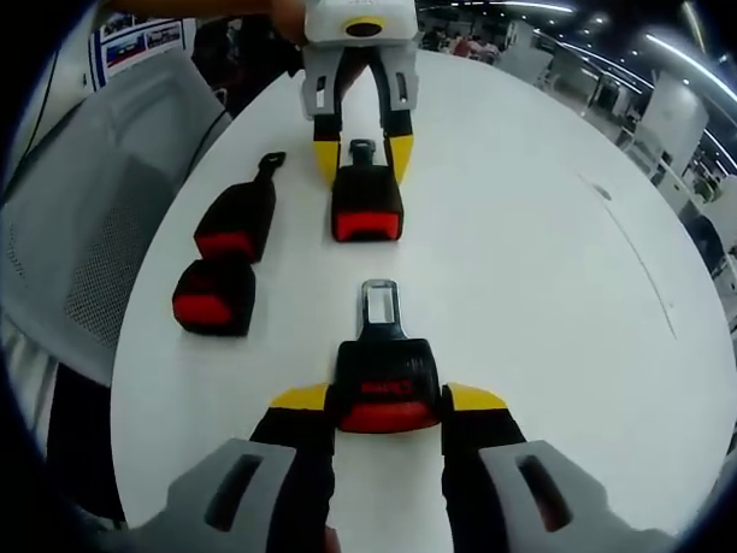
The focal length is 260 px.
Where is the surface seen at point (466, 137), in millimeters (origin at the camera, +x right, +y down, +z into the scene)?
(141, -203, 312)

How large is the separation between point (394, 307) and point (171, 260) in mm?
199

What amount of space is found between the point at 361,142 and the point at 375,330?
20.7 centimetres

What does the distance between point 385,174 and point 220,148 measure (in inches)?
10.74

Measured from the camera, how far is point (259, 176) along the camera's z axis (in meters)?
0.23

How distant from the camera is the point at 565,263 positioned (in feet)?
0.66

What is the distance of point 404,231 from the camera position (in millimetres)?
209

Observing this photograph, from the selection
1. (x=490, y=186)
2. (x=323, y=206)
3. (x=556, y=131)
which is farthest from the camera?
(x=556, y=131)

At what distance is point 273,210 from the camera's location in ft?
0.66

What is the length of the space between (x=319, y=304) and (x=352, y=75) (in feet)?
0.65

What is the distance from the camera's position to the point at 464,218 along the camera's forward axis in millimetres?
225

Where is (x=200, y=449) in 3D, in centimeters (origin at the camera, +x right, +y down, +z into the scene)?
(-10.4, 10.5, 10.2)

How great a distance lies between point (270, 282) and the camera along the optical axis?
17.4 centimetres

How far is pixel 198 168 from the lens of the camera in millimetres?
267

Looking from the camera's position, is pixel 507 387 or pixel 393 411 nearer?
pixel 393 411

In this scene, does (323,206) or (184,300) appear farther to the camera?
(323,206)

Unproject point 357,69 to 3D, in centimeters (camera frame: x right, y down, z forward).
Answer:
(-1.2, -18.6, 17.3)

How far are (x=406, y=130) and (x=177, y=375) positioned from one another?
0.26 metres

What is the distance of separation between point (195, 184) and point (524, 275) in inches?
14.46

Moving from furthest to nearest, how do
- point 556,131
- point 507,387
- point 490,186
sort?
point 556,131
point 490,186
point 507,387

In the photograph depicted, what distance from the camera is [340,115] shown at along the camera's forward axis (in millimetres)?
178

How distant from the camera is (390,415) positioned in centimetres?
10.5

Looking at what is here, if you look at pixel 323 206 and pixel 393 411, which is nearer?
pixel 393 411
